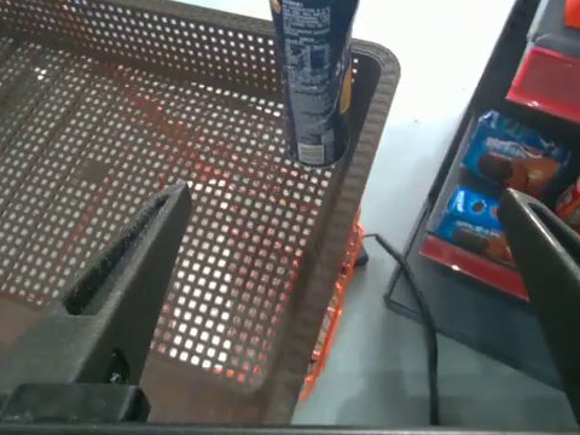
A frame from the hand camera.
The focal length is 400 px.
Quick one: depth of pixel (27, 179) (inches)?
roughly 16.9 inches
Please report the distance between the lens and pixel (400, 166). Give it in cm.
roughly 128.8 centimetres
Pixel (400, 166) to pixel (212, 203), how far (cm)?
roughly 100.6 centimetres
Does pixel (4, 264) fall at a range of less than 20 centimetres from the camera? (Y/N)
N
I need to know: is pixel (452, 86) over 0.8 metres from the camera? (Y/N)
Y
